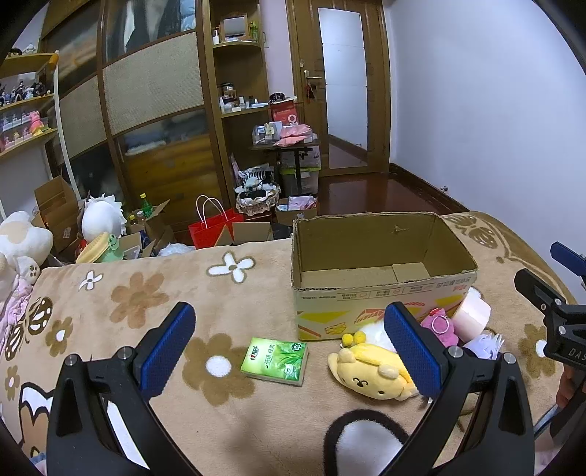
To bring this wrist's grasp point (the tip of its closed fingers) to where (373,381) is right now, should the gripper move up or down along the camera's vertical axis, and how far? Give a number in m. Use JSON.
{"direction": "down", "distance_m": 0.103}

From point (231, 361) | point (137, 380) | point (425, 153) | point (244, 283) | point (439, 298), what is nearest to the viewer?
point (137, 380)

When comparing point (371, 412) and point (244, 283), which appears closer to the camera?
point (371, 412)

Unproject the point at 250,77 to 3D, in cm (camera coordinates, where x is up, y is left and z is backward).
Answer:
(103.8, 25.5, -115.8)

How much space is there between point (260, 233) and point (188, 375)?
0.689 metres

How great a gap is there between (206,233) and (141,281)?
47.1 centimetres

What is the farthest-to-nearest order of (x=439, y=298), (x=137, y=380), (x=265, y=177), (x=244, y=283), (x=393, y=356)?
(x=265, y=177) > (x=244, y=283) > (x=439, y=298) > (x=393, y=356) > (x=137, y=380)

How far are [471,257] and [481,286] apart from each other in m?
0.146

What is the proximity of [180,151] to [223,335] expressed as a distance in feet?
4.126

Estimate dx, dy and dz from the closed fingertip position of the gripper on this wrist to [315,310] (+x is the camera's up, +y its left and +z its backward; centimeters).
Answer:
(-4.5, -2.8, -11.1)

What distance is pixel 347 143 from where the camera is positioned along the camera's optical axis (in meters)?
1.918

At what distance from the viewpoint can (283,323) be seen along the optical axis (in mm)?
318

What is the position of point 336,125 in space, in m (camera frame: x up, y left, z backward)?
(1.019, -0.410, -1.806)

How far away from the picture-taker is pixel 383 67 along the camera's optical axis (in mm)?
1467

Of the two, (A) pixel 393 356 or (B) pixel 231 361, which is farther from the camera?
(B) pixel 231 361

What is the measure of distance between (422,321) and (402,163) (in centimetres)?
204.4

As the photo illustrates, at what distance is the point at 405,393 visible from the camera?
0.167 m

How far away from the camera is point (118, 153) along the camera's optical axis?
1036mm

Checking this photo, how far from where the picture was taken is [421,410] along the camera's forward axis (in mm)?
176

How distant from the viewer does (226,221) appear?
89.1 centimetres

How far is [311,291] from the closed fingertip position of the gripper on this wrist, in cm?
9.5

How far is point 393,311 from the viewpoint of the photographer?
95 mm

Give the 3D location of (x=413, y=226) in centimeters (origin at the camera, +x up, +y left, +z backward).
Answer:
(2.2, -20.2, -33.2)

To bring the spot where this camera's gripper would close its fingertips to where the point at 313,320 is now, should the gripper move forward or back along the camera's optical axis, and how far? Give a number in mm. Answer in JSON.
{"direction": "forward", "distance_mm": 123}

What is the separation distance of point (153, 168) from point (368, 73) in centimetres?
188.1

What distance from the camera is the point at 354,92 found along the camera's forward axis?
1.632 meters

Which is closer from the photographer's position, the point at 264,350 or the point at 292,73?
the point at 264,350
